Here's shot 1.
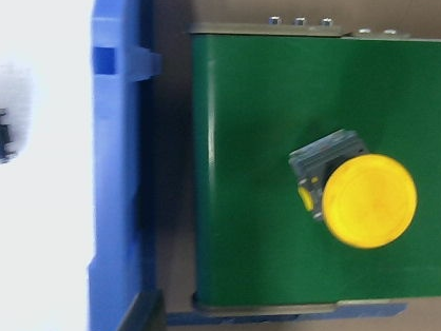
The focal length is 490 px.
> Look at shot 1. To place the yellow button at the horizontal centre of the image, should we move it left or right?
left
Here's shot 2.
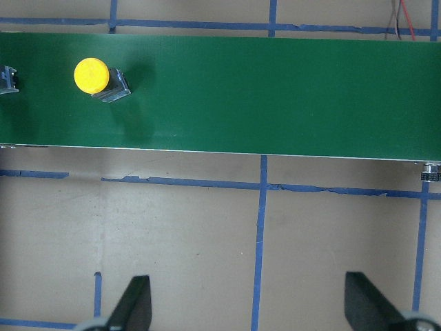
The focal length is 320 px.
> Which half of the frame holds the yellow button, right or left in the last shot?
left
